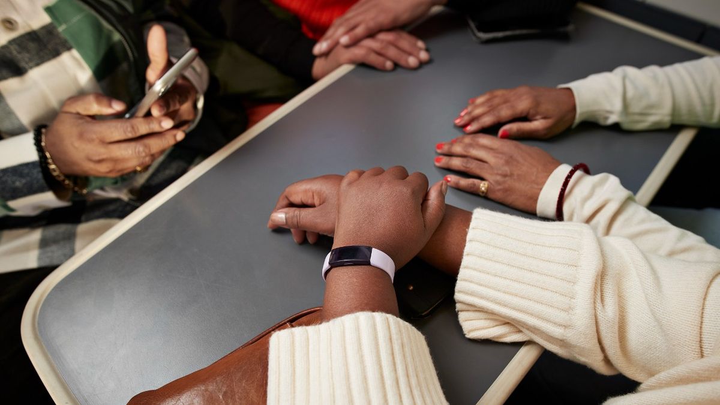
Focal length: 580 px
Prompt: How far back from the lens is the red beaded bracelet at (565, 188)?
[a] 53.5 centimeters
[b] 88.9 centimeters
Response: a

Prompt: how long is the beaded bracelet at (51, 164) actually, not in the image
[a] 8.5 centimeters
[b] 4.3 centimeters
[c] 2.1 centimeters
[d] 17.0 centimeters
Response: a

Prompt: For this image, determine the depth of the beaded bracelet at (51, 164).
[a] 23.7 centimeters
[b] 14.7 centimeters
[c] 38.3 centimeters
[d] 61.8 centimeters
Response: d

